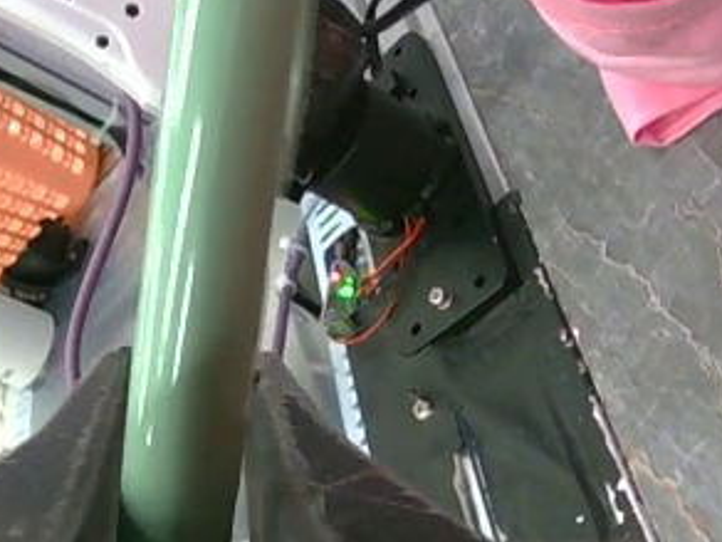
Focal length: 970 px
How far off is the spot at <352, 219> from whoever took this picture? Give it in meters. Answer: 0.559 meters.
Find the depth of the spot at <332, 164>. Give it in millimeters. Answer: The spot at <332, 164> sits about 465 millimeters away.
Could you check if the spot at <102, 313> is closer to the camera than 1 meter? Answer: yes
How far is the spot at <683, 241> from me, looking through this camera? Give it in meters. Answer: Somewhere near 0.395 meters.
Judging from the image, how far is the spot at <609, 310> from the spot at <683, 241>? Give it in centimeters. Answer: I'd say 3.8 centimeters.
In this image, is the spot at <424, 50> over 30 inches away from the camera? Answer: no
